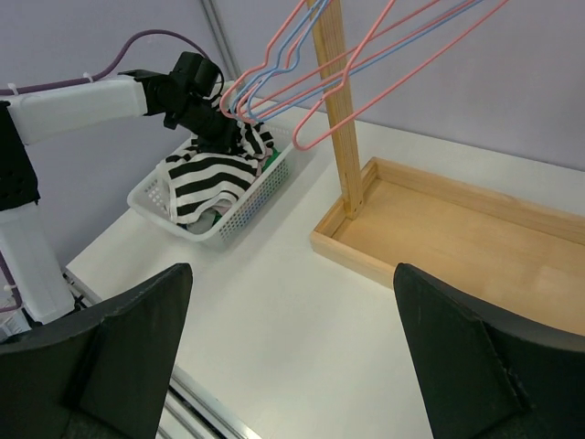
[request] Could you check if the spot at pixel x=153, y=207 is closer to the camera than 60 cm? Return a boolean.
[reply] false
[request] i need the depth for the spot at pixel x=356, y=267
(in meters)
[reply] It's 0.636 m away.
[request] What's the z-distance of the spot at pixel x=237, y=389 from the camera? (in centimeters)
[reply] Around 56.4 cm.
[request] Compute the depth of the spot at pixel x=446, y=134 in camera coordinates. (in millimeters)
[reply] Roughly 803 mm from the viewpoint.
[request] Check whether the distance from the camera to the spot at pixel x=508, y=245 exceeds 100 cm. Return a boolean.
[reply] false
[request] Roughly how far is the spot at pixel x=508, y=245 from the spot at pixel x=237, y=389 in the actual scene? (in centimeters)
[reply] About 51.2 cm apart.
